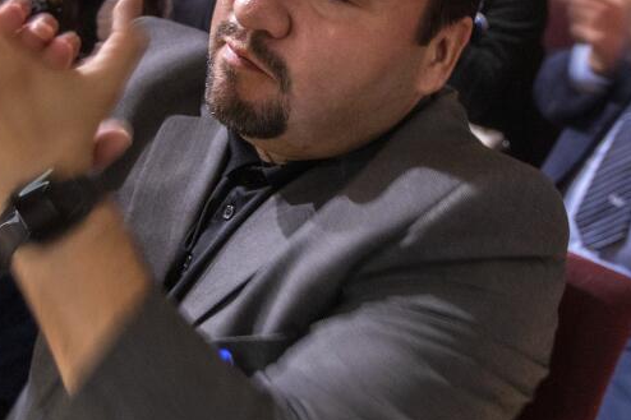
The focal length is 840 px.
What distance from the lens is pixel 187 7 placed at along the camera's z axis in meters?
2.21

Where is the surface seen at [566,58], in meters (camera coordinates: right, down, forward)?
(0.53, -0.33, 1.89)

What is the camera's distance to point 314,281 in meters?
0.74

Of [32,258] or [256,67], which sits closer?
[32,258]

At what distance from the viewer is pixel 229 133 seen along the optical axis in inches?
37.6

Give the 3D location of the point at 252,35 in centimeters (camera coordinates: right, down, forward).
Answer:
(-6, -17, 81)

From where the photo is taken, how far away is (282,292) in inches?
30.2

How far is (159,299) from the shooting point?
0.60m

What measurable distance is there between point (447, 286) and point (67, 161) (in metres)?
0.32

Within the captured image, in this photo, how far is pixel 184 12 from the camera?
2.21 metres

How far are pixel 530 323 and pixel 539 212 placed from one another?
95 millimetres

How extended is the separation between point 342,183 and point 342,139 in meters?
0.05

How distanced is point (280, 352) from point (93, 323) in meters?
0.22

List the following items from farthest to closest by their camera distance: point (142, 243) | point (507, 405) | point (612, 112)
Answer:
point (612, 112) > point (142, 243) > point (507, 405)

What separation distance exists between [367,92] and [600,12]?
821mm

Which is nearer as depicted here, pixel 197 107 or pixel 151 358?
pixel 151 358

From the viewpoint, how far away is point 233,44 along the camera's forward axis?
0.83 meters

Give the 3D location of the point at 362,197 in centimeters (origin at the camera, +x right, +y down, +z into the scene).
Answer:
(4, -1, 78)

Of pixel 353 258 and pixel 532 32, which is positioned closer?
pixel 353 258

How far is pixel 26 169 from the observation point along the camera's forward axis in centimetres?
60

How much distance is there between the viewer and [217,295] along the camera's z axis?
2.71ft

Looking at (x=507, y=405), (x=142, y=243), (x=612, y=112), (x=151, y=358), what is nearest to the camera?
(x=151, y=358)

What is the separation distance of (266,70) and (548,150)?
62.4 inches
